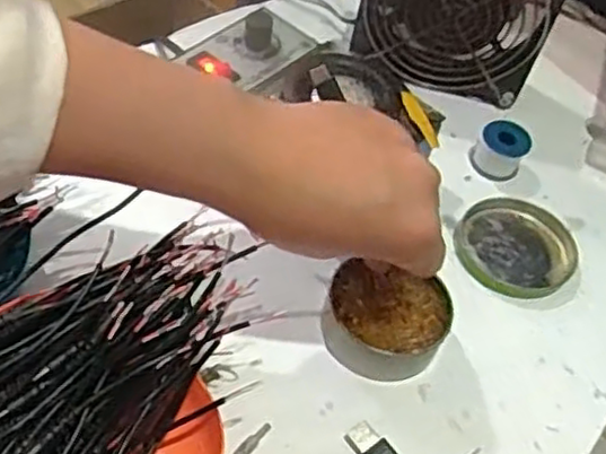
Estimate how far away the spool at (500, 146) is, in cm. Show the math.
Endpoints: (515, 122), (484, 177)
True span ≈ 4.0 cm
Span in the image = √((515 - 484)² + (177 - 122)²) = 63 px
Focal length ≈ 760 px
Distance from the camera = focal length × true span / span in the image = 760 × 4.0 / 63 = 48.3 cm
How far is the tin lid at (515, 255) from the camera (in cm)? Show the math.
Endpoints: (454, 249), (578, 249)
True span ≈ 7.3 cm
Span in the image = 578 - 454 = 124 px
Distance from the camera = focal length × true span / span in the image = 760 × 7.3 / 124 = 44.7 cm
